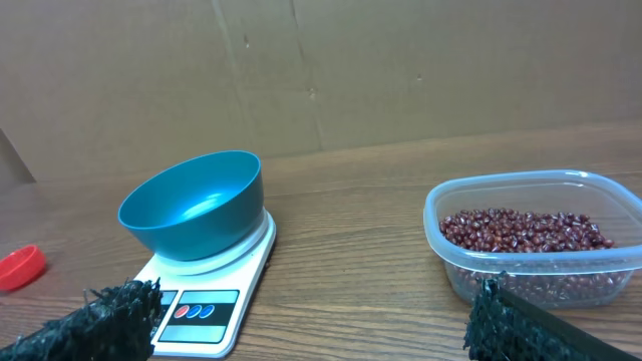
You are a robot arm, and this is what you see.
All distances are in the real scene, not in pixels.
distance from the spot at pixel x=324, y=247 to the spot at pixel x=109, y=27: 22.8 inches
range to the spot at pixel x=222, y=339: 11.3 inches
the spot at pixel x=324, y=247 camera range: 15.4 inches
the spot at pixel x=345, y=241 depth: 15.4 inches
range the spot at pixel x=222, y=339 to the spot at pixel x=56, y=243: 17.3 inches
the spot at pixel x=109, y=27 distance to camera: 23.8 inches
